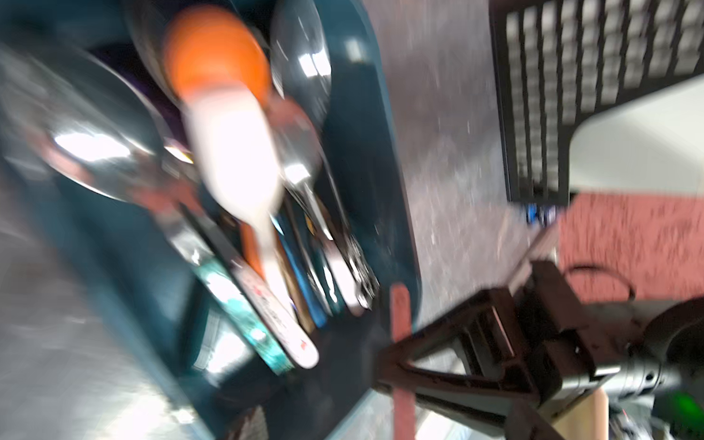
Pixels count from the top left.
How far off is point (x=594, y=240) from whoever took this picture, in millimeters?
Roughly 646 mm.
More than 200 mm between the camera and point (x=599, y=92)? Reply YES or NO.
YES
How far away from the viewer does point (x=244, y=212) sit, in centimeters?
About 18.1 cm.
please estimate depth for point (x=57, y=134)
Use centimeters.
The camera is 12.6 cm from point (x=57, y=134).
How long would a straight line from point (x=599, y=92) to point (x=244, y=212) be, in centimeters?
About 39.7 cm.
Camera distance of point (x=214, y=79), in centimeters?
Looks like 15.9 cm.
